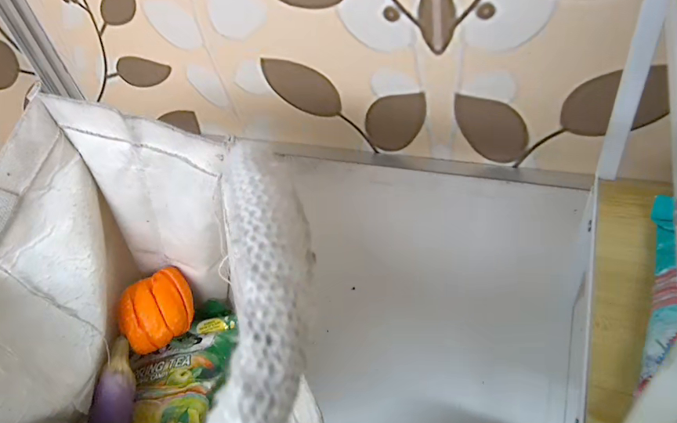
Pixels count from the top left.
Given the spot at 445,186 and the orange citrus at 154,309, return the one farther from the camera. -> The spot at 445,186.
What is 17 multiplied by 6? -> 17 multiplied by 6 is 102.
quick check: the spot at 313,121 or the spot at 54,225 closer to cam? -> The spot at 54,225.
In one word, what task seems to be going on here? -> Packing
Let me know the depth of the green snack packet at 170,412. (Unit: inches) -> 15.7 in.
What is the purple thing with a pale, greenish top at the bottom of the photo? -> An eggplant, possibly a toy
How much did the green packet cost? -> Can't tell from the photo
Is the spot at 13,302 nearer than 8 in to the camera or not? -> No.
